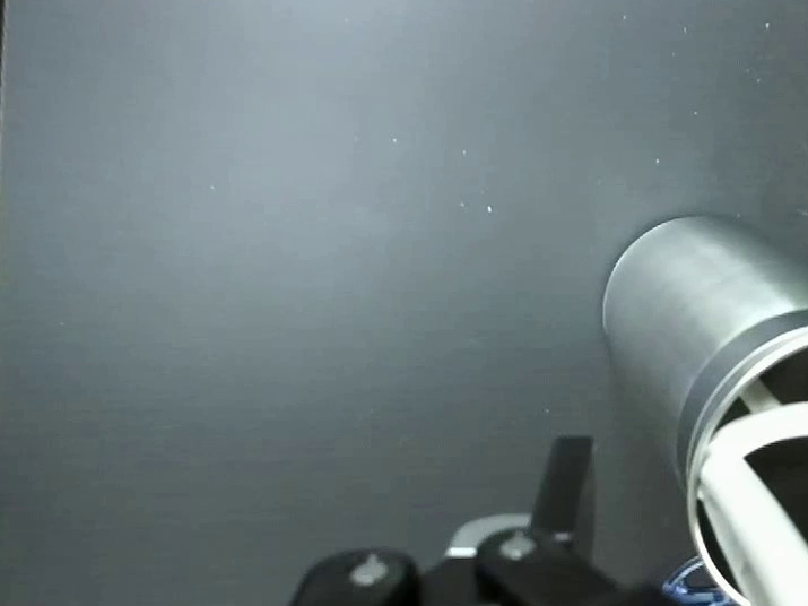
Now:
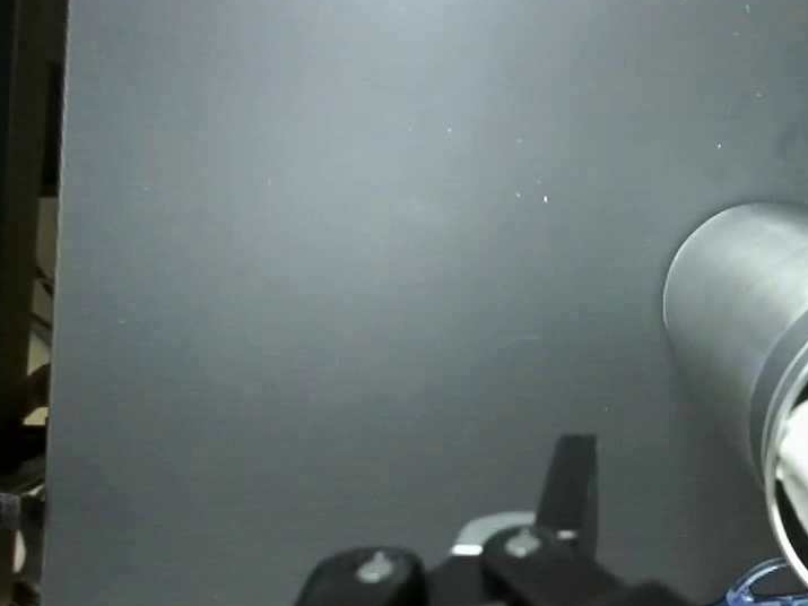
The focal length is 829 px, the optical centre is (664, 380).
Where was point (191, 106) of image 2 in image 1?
[132, 110]
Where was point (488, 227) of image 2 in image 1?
[432, 235]
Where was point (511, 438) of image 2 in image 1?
[454, 438]
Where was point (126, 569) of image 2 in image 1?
[65, 566]
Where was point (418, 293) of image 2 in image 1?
[363, 297]
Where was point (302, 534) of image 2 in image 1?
[245, 531]
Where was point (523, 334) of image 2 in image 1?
[466, 338]
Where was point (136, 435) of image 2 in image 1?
[75, 435]
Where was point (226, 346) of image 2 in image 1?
[168, 347]
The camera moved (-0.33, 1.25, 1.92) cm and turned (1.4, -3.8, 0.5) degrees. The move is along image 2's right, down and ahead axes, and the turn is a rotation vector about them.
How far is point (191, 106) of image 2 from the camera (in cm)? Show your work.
In image 1: (132, 110)
Lens distortion: small
With the camera's turn undone = (132, 110) rotated by (-1.4, 3.8, -0.5) degrees = (208, 146)
Disparity in y = 146 - 106 = 40 px
Pixels from centre = 146 - 380 = -234 px
Depth = (focal length * move down - pixels from centre * move ahead) / disparity = (829 * 1.25 - (-234) * 1.92) / 40 = (1036.25 - (-449.28)) / 40 = 1485.53 / 40 = 37.1 cm
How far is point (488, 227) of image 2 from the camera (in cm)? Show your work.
In image 1: (432, 235)
Lens distortion: small
With the camera's turn undone = (432, 235) rotated by (-1.4, 3.8, -0.5) degrees = (490, 260)
Disparity in y = 260 - 227 = 33 px
Pixels from centre = 260 - 380 = -120 px
Depth = (focal length * move down - pixels from centre * move ahead) / disparity = (829 * 1.25 - (-120) * 1.92) / 33 = (1036.25 - (-230.4)) / 33 = 1266.65 / 33 = 38.4 cm
